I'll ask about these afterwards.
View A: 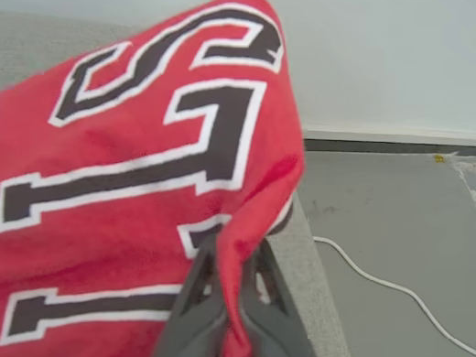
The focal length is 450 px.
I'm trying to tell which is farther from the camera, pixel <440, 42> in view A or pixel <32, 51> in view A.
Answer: My answer is pixel <440, 42> in view A.
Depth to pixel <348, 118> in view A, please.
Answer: About 28.6 inches.
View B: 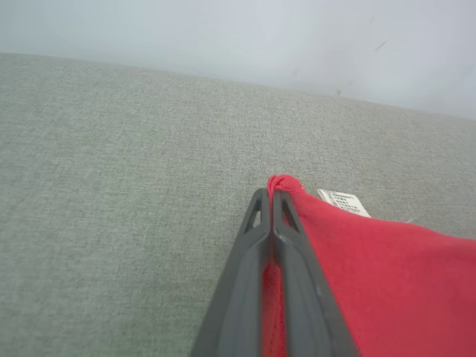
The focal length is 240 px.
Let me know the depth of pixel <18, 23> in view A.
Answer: Depth: 19.0 inches.
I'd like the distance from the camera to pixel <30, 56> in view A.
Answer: The depth is 13.1 inches.
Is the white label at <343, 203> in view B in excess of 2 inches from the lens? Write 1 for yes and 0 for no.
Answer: 1
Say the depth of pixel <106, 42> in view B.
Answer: Its depth is about 14.3 inches.
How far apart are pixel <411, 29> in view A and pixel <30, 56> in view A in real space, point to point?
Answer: It comes to 18.9 inches.
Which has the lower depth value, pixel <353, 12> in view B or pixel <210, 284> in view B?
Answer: Pixel <210, 284> in view B, it seems.
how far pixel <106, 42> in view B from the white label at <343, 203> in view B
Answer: Just about 15.5 inches.
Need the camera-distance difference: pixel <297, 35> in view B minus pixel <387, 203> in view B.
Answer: Pixel <297, 35> in view B sits 7.5 inches further back.
